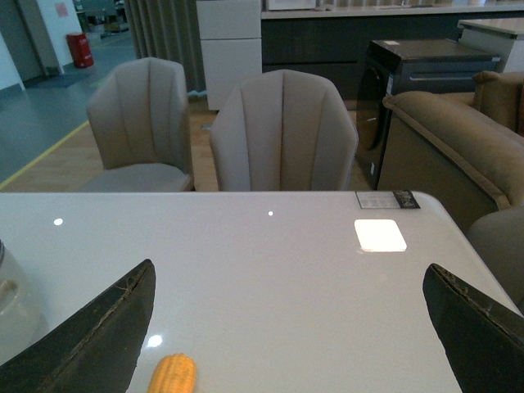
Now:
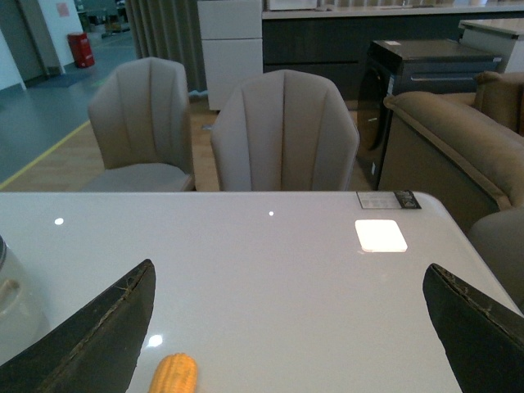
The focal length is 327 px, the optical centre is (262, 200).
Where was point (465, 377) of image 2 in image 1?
on the gripper
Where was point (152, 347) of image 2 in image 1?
[152, 347]
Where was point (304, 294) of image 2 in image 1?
[304, 294]
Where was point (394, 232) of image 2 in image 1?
[393, 232]
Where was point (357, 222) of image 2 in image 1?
[356, 222]
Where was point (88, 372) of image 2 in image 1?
on the gripper
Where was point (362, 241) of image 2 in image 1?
[361, 240]
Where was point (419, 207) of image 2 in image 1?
[418, 207]
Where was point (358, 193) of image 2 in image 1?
[357, 193]
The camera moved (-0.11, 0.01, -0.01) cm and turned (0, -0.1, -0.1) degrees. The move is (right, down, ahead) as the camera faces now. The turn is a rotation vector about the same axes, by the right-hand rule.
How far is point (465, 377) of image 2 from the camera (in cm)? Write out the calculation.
In image 1: it moves with the camera, so can't triangulate
Depth by eye ~ 8.2 cm
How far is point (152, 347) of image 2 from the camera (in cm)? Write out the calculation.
In image 1: (152, 347)
Lens distortion: small
Corrected for the turn = (152, 347) rotated by (0, 0.1, 0.1) degrees = (152, 347)
Disparity in x = 152 - 152 = 0 px, too small to triangulate
Depth by eye ~ 45.0 cm
